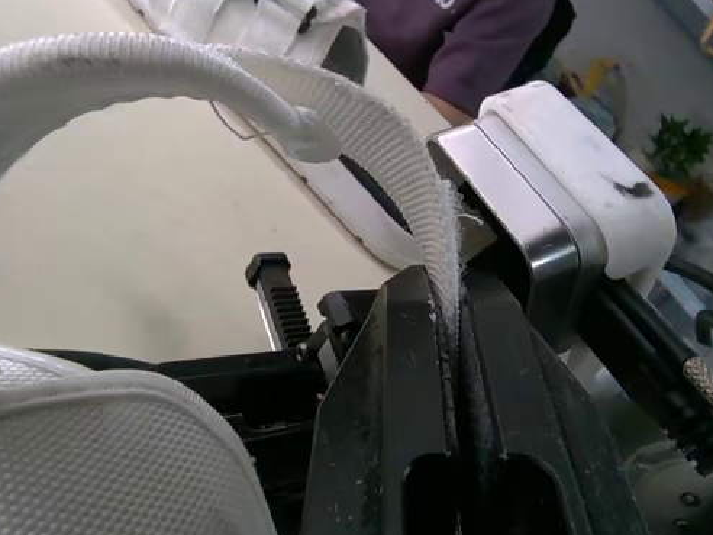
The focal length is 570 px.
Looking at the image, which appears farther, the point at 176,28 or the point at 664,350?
the point at 176,28

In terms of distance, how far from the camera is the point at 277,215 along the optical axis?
0.284 meters

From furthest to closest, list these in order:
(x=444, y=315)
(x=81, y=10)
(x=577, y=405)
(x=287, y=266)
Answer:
(x=81, y=10) → (x=287, y=266) → (x=444, y=315) → (x=577, y=405)

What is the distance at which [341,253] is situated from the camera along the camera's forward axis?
0.997ft

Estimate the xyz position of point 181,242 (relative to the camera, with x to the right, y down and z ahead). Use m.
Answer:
(-0.070, -0.010, 0.230)

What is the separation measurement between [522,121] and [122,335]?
5.70 inches

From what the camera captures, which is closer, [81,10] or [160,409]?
[160,409]

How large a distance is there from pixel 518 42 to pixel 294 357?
2.551ft

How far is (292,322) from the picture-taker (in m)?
0.168

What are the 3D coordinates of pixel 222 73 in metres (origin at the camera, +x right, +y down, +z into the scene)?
(-0.016, -0.024, 0.069)

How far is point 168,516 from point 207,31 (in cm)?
27.2

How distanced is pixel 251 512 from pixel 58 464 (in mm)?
33

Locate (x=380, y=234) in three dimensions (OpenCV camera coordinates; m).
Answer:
(0.013, -0.018, 0.311)

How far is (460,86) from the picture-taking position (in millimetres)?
807

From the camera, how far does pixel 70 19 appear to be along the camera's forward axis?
0.275 metres

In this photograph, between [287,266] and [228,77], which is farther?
[287,266]

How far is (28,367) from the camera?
88 mm

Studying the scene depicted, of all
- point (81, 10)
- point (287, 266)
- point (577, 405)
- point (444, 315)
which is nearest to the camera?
point (577, 405)

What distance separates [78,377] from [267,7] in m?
0.250

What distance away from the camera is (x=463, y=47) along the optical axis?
793mm

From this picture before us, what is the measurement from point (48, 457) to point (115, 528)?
0.014 m

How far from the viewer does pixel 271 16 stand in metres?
0.291

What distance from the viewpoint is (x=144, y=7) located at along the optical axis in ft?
1.006
